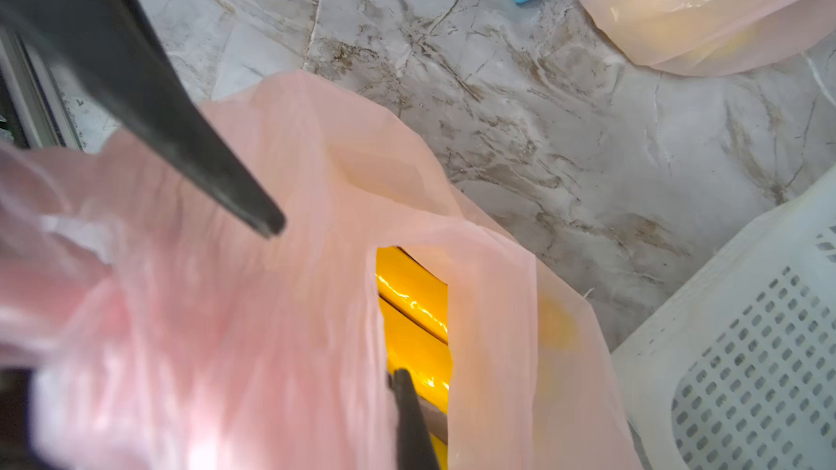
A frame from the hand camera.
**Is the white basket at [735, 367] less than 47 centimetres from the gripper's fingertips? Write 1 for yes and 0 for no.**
1

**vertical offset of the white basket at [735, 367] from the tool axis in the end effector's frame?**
12.1 centimetres down

